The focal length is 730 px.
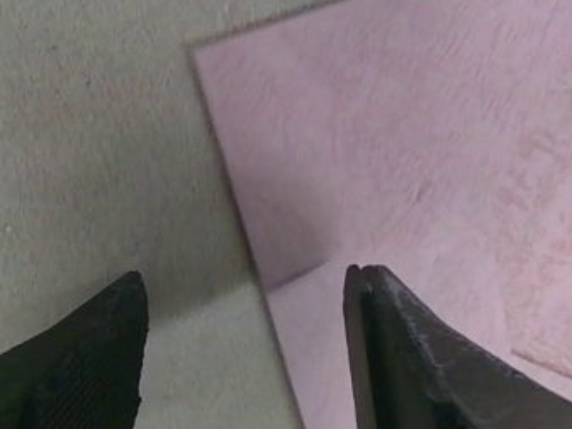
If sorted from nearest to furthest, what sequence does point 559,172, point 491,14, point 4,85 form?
1. point 4,85
2. point 491,14
3. point 559,172

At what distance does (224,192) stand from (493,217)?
0.233ft

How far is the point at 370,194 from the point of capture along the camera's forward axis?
16.6cm

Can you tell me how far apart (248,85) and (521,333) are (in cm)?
10.7

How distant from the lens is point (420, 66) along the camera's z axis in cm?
15.9

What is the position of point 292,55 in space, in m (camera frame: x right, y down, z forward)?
(0.001, -0.033, 0.147)

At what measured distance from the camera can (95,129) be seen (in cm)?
13.9

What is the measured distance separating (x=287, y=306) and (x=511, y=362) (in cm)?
7.3

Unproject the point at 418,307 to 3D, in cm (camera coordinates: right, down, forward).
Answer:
(2.1, 1.5, 11.9)

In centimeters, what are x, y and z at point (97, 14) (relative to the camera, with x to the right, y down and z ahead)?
(-3.4, -3.7, 13.1)

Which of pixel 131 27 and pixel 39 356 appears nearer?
pixel 39 356

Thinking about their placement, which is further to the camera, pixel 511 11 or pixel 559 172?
pixel 559 172

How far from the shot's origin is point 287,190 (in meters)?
0.158

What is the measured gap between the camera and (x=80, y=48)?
0.433 feet

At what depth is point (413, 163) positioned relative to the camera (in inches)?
6.60

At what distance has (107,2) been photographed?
13.1 cm

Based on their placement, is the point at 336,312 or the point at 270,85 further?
the point at 336,312

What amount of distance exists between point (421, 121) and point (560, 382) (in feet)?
0.319

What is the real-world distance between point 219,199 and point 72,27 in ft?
0.149

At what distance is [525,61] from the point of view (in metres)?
0.169

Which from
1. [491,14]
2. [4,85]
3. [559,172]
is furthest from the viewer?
[559,172]

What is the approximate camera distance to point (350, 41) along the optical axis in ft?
0.495

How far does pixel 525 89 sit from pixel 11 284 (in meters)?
0.122
